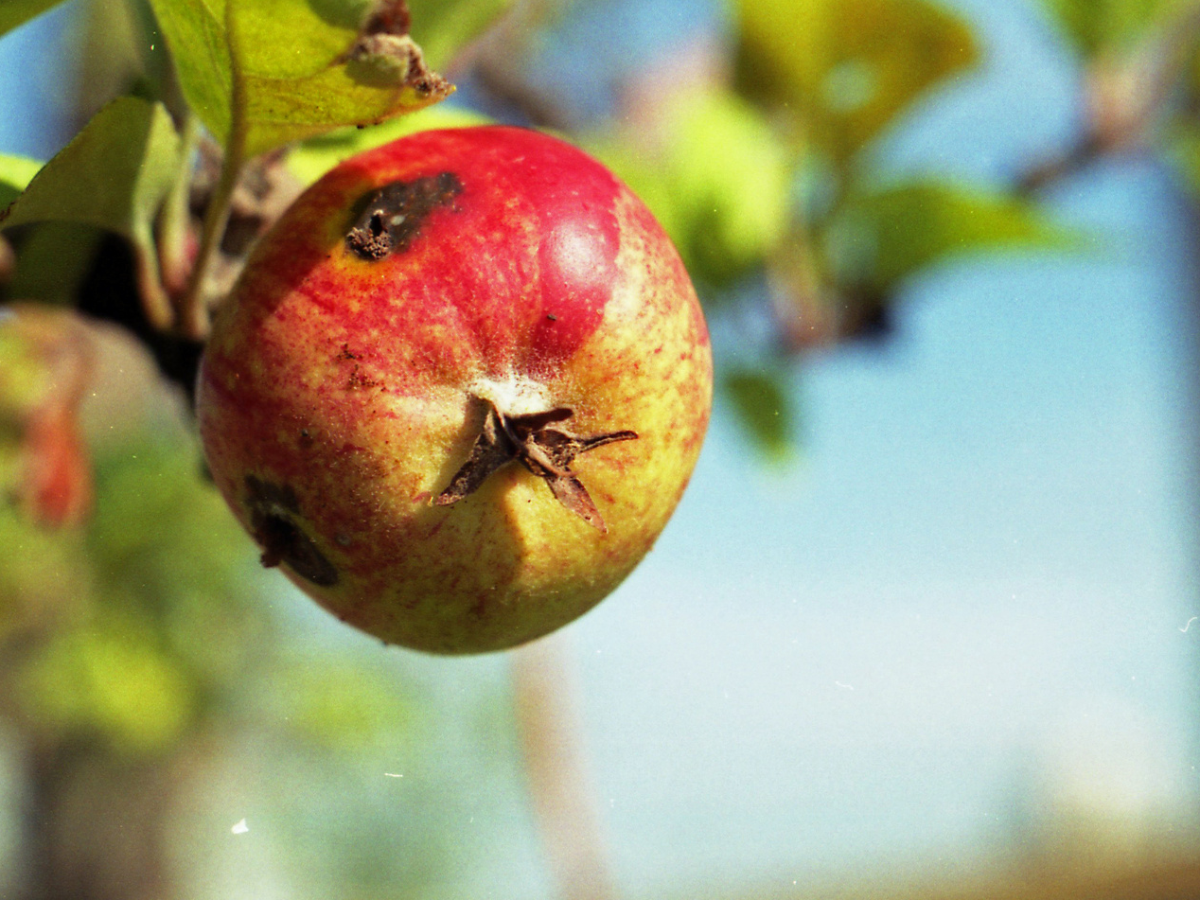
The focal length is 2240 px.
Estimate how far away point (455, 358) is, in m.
0.218
